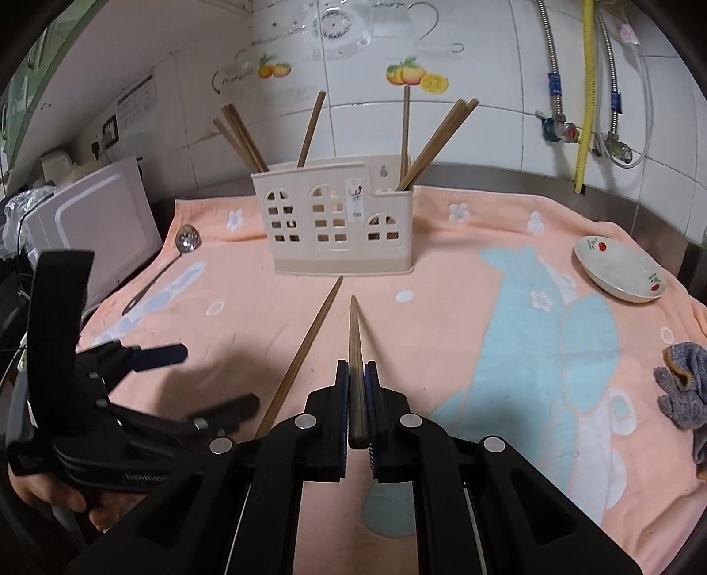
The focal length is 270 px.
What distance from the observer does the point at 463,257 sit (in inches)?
14.41

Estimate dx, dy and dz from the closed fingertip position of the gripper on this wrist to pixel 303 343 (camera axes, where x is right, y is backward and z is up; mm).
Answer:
(-49, -129, -5)

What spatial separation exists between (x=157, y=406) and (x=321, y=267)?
10.12 inches

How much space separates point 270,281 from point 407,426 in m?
0.317

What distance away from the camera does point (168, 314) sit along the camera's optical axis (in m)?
0.319

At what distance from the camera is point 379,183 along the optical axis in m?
0.326

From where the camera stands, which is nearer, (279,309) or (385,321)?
(385,321)

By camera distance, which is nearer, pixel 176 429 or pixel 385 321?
pixel 176 429

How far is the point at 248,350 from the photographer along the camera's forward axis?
0.841 feet

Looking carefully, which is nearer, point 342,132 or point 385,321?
point 385,321

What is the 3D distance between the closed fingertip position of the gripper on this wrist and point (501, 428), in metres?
0.129

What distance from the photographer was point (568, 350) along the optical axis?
207 mm

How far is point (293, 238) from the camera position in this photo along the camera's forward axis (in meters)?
0.339

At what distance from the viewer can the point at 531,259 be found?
13.71 inches

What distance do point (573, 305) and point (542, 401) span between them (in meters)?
0.164

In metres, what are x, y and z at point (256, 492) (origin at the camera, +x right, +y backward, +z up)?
(-0.022, -0.048, -0.044)

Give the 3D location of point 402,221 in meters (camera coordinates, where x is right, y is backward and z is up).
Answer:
(0.057, -0.302, 0.092)

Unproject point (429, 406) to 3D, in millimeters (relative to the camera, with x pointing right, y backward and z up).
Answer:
(59, -192, -81)

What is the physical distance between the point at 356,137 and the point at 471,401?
423mm

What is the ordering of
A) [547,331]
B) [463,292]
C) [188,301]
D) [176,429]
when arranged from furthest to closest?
[188,301] → [463,292] → [547,331] → [176,429]

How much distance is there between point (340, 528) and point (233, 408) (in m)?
0.100

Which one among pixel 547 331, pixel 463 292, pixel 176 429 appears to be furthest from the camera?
pixel 463 292

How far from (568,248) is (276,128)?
55.7 cm

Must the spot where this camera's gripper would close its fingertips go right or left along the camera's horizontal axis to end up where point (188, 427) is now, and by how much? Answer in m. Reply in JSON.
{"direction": "left", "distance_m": 0.079}

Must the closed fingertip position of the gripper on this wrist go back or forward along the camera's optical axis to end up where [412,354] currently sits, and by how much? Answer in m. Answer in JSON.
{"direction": "forward", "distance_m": 0.107}

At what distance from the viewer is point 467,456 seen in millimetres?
67

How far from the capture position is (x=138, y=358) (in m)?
0.158
